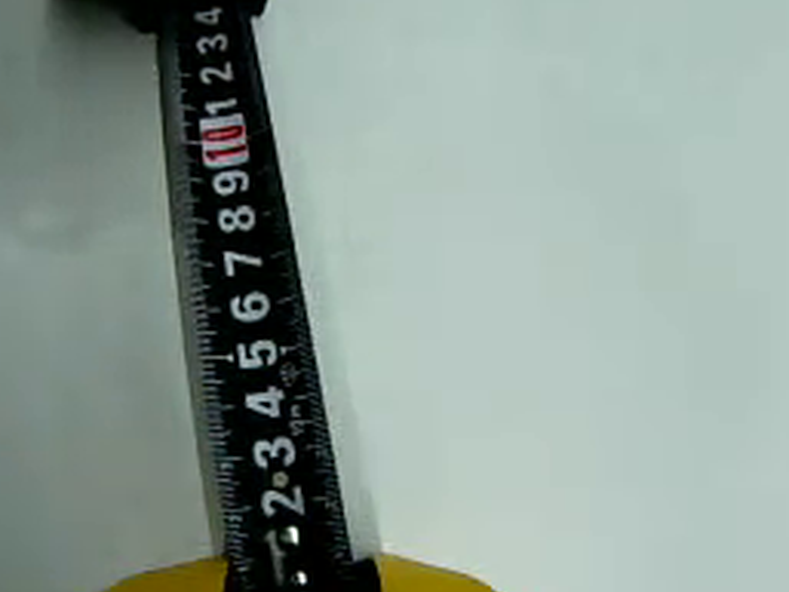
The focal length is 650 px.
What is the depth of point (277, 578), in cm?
10.5
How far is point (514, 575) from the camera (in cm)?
12.5
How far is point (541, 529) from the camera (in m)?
0.128
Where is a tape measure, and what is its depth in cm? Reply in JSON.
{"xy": [250, 354], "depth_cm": 12.3}
